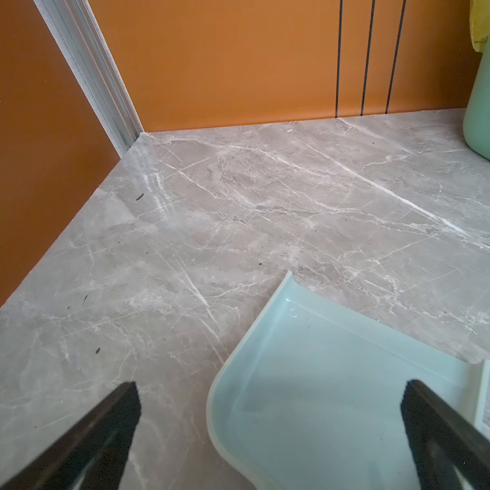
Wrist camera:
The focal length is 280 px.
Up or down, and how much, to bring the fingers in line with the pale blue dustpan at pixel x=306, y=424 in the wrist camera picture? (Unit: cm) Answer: Down by 6.7 cm
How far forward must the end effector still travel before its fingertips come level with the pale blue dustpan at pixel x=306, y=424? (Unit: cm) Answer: About 3.3 cm
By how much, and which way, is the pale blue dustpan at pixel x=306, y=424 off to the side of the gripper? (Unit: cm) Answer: Right by 2.1 cm
